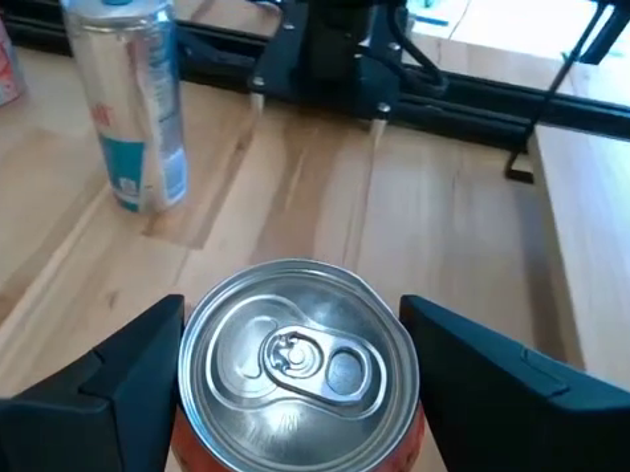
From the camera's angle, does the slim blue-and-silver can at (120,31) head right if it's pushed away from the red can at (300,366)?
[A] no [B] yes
A
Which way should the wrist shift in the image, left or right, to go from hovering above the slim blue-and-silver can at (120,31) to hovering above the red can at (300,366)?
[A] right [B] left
A
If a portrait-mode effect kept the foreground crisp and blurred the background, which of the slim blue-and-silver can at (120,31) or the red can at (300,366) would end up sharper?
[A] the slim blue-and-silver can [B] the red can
B
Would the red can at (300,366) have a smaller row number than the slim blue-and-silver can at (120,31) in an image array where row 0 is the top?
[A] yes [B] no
B
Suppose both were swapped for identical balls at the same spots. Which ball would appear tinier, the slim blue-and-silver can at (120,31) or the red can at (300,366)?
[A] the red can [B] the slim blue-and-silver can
B
